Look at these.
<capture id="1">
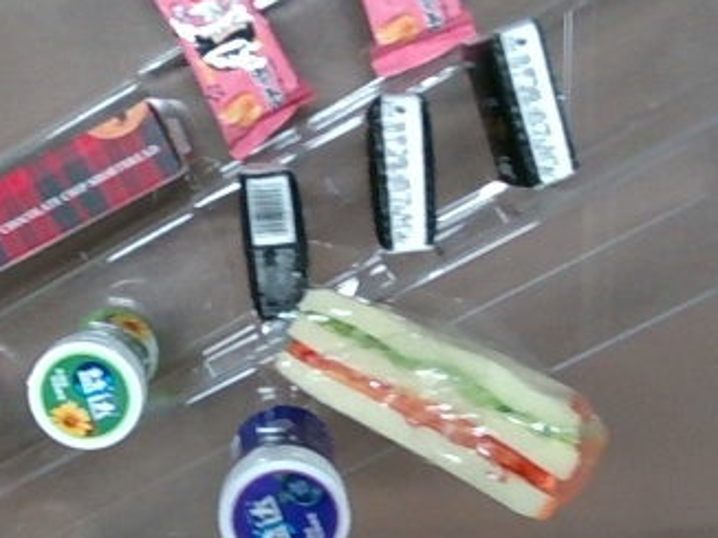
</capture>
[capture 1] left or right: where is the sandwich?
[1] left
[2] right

[2]

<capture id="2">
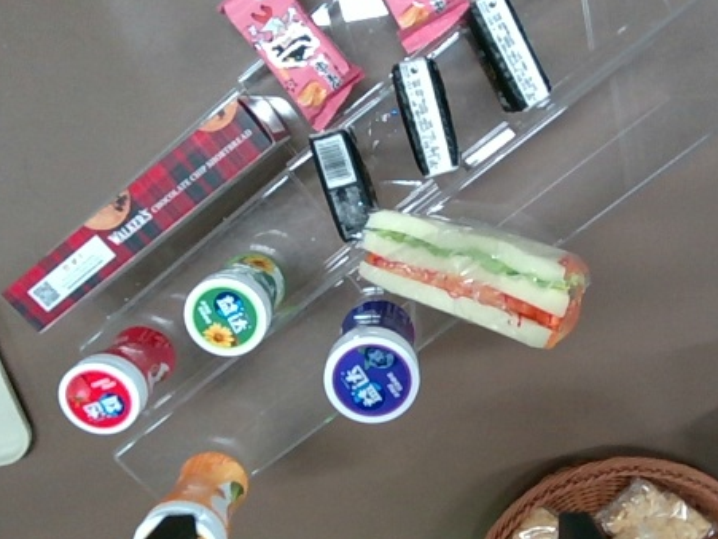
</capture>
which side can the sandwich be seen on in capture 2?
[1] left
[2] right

[2]

